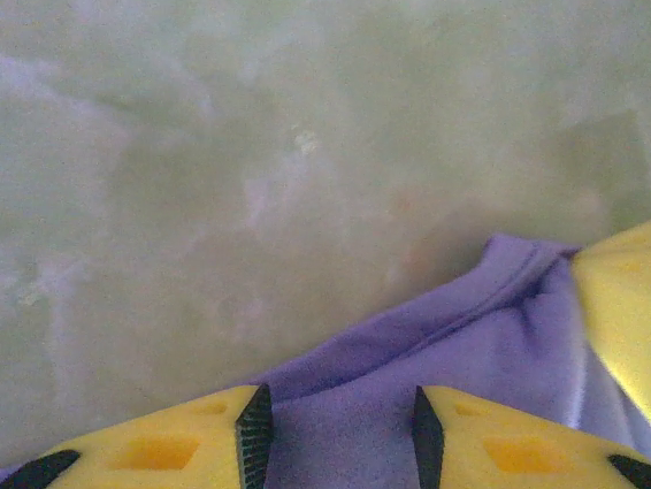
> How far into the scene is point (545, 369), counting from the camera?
It's about 3.8 in away.
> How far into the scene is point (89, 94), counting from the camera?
It's about 3.0 in away.
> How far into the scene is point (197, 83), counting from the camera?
It's about 3.2 in away.
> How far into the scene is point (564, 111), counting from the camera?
It's about 4.0 in away.
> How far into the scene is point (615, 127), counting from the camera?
It's about 4.2 in away.
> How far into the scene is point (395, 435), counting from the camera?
It's about 3.8 in away.
